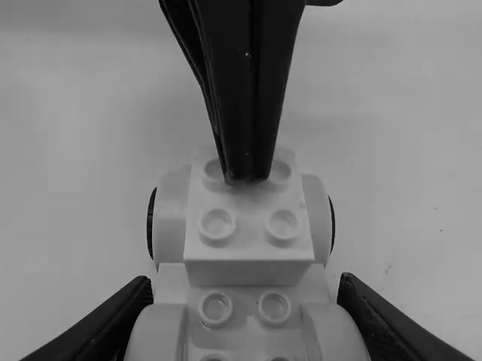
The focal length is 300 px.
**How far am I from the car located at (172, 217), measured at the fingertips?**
Approx. 33 millimeters.

